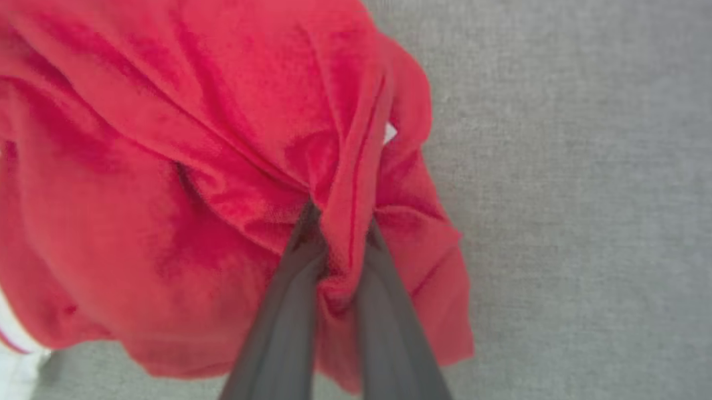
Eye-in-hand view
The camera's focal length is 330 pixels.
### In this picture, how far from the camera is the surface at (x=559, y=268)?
Somewhere near 11.5 cm.

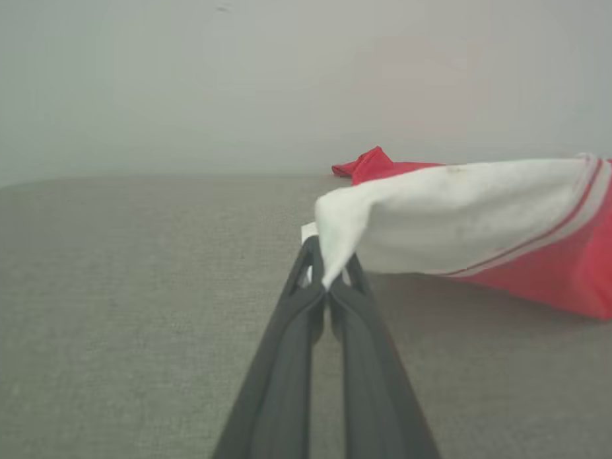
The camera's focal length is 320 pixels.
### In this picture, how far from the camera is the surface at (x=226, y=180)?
Somewhere near 39.2 cm.

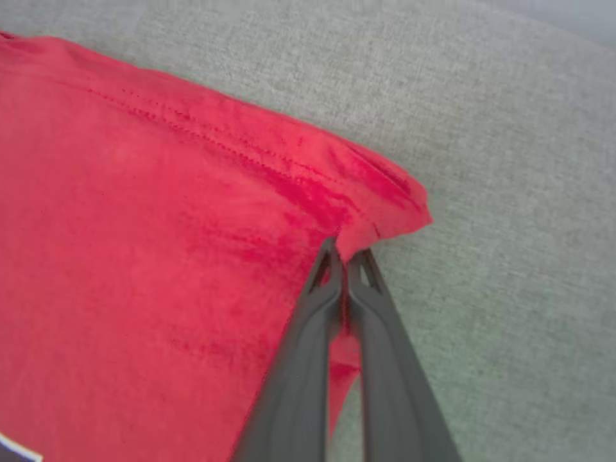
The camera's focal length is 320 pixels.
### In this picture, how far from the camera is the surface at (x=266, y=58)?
Somewhere near 11.6 cm.

